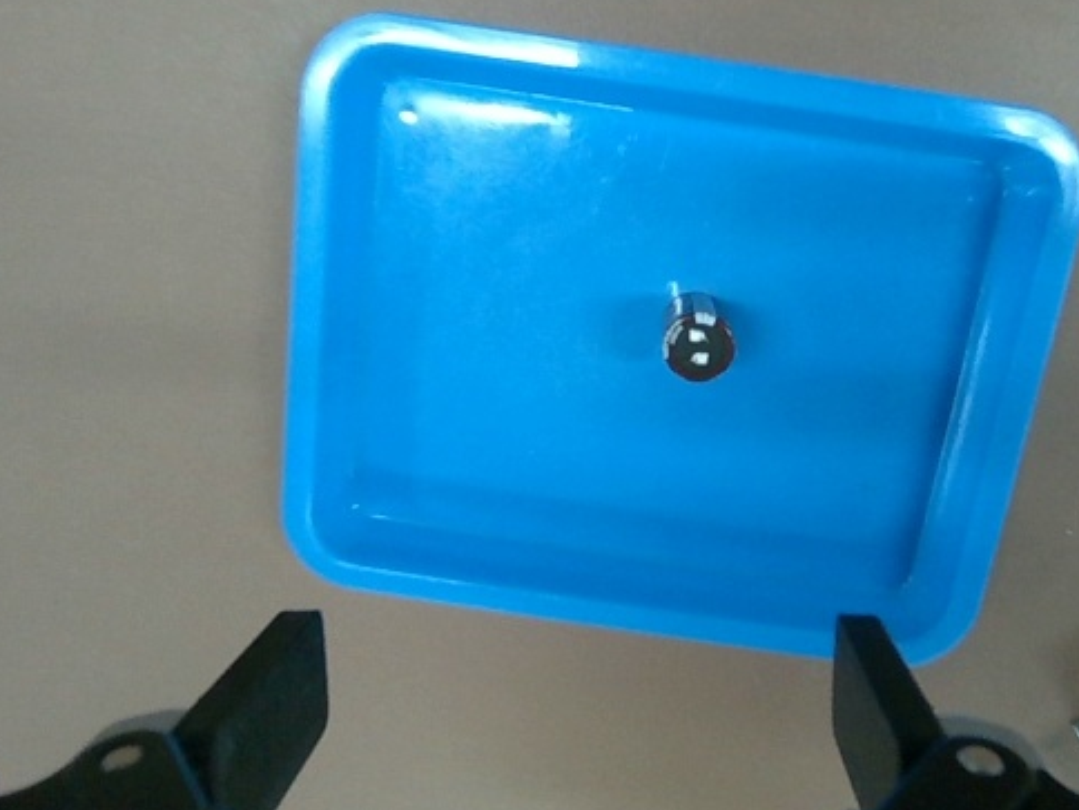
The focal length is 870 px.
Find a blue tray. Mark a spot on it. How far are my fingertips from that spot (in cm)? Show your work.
Where the fingertips would meet: pixel (579, 662), depth ≈ 16.4 cm
Blue tray: pixel (516, 197), depth ≈ 39.4 cm
Ahead = object depth − fingertip depth = 39.4 − 16.4 = 23.0 cm
Right of the fingertips ≈ -4.3 cm
Down from the fingertips ≈ -12.5 cm
Straight-line distance = √(ahead² + right² + down²) = √(23.0² + (-4.3)² + (-12.5)²) = 26.5 cm
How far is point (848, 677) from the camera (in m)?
0.14
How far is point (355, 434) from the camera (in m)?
0.42
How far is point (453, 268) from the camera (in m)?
0.40
